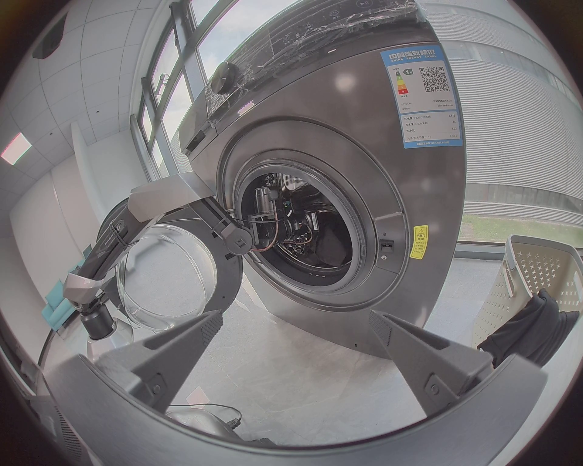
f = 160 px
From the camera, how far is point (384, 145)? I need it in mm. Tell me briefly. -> Roughly 148 mm.
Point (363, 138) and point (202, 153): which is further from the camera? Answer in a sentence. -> Point (202, 153) is more distant.
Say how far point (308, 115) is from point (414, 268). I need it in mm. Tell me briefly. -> Estimated: 265 mm.
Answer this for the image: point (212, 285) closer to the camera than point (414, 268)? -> nope
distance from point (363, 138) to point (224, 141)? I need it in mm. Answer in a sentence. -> It's about 263 mm.
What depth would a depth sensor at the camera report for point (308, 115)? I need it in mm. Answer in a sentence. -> That's 174 mm.
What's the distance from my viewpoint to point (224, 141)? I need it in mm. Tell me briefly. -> Around 280 mm.
